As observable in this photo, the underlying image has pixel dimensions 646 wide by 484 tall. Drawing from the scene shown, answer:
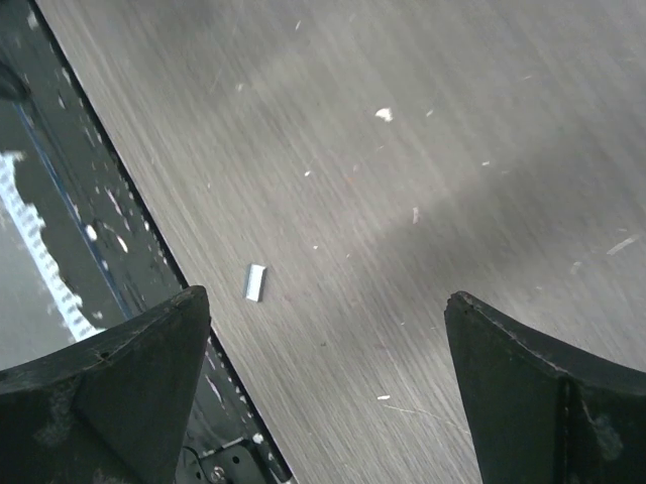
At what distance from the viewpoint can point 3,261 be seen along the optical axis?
404mm

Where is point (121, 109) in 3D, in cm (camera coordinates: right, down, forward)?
(-15.5, -10.3, 34.1)

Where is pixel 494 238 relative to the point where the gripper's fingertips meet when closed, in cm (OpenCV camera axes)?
(10.0, -2.2, 10.6)

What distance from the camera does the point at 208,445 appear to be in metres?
0.35

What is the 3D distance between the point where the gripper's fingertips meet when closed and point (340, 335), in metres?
0.16

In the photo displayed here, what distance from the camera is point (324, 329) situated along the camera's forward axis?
302mm

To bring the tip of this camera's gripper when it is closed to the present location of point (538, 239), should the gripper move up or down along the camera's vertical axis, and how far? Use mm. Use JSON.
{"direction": "up", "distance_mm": 21}

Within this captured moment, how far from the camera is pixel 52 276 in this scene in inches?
15.14

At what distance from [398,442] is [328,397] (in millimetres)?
56

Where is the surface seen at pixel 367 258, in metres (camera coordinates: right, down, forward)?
(0.030, 0.011, 0.285)

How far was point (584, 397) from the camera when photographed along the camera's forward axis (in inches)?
2.63

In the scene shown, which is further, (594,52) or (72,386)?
(594,52)

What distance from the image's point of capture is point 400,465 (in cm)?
29.3

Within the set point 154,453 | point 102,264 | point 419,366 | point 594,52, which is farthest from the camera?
point 102,264

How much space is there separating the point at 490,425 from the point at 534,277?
166mm

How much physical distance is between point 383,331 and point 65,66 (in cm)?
32.7

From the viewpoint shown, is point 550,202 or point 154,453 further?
point 550,202

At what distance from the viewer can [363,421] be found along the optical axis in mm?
299

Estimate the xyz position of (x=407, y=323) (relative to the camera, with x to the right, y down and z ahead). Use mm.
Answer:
(55, 53, 280)

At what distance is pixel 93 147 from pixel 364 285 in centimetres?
24.7

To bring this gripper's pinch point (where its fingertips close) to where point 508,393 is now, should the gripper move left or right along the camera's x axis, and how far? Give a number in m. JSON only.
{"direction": "right", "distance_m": 0.041}

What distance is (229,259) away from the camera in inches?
12.69

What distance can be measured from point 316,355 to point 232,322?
0.07 metres

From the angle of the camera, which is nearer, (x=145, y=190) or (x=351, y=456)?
(x=351, y=456)

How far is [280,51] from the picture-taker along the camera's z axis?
0.29 meters

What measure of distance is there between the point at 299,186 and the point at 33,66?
0.849ft

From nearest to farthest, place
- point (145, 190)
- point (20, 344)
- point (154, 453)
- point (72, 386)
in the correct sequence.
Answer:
point (72, 386) < point (154, 453) < point (145, 190) < point (20, 344)
